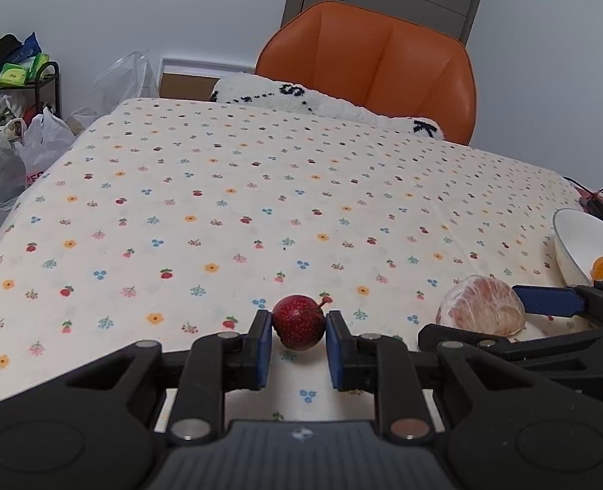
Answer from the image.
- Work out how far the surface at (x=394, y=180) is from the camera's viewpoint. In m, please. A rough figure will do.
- Around 0.35 meters.
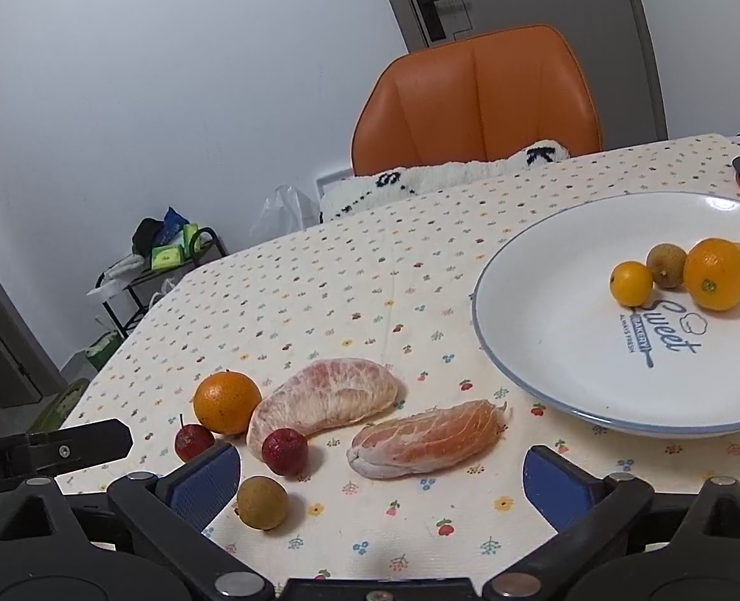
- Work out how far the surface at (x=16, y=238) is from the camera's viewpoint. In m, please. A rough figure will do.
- Around 2.09 meters.
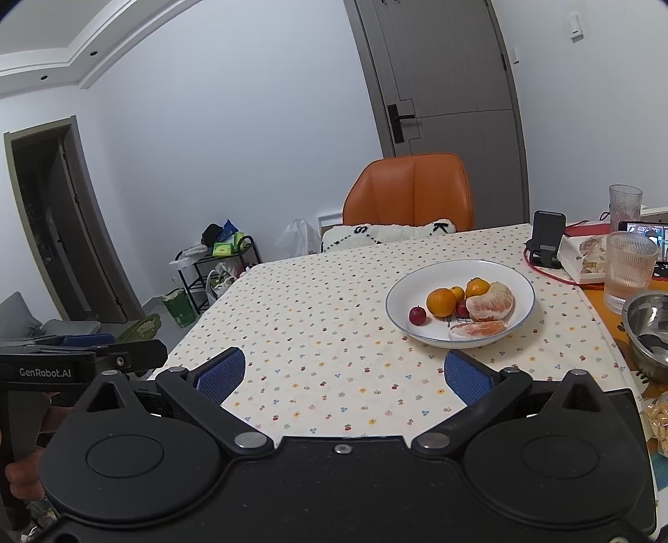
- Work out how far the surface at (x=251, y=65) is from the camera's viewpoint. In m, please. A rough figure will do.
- Around 1.61 meters.
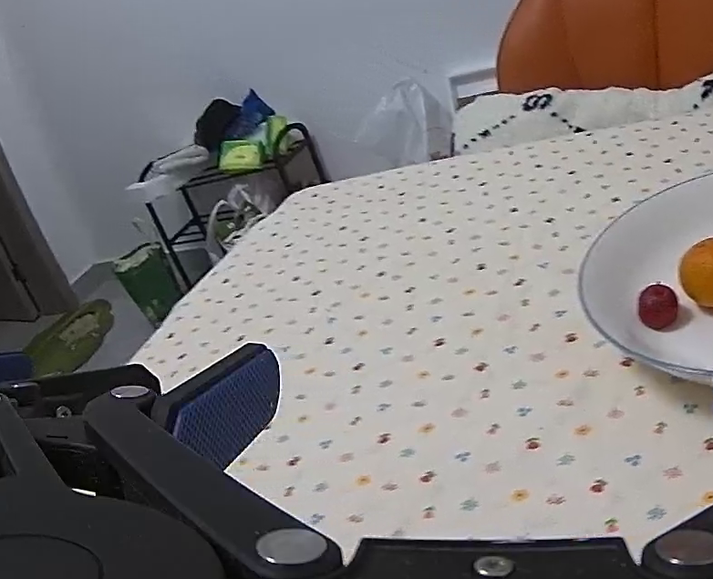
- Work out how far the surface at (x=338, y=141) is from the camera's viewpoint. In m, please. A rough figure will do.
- Around 2.17 meters.
